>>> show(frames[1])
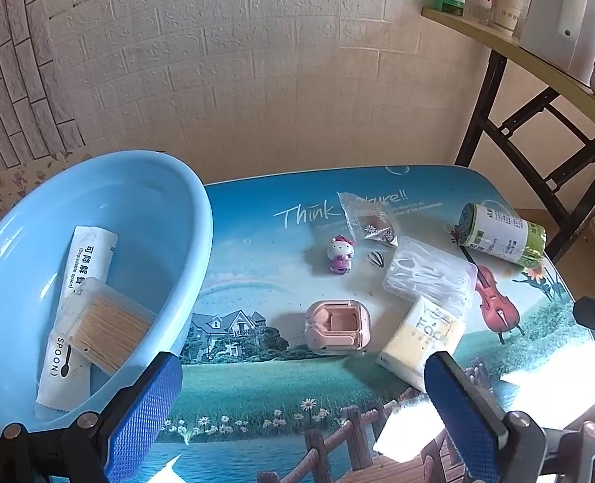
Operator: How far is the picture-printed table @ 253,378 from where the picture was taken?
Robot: 8.3 inches
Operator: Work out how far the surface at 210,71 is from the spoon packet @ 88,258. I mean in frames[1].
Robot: 22.2 inches
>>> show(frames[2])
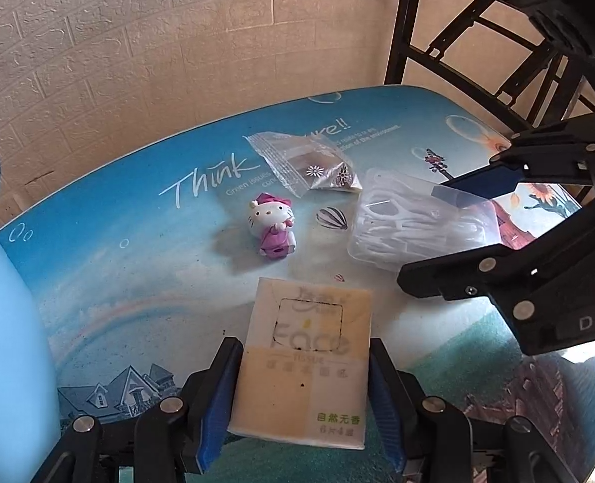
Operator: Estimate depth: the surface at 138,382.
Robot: 4.6 inches
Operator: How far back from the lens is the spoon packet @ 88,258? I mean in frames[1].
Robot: 10.0 inches
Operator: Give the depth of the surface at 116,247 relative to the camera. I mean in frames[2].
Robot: 6.5 inches
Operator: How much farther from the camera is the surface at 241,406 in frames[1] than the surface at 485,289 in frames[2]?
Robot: 4.0 inches
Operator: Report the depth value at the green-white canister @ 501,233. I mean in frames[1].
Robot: 10.1 inches
